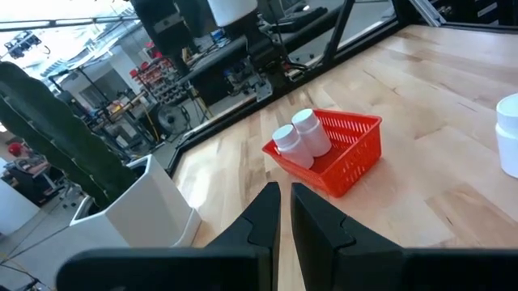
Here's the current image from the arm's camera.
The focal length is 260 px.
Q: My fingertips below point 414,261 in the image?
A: No.
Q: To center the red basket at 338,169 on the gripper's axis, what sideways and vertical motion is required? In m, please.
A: You'd move 0.085 meters right and 0.080 meters down.
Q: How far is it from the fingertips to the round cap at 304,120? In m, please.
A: About 0.298 meters from the round cap at 304,120.
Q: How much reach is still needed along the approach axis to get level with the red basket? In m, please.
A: Close to 0.199 meters.
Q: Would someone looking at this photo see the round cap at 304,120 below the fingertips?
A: No.
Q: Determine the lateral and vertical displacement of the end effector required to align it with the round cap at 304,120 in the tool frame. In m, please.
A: Shift 0.054 meters right and 0.041 meters down.
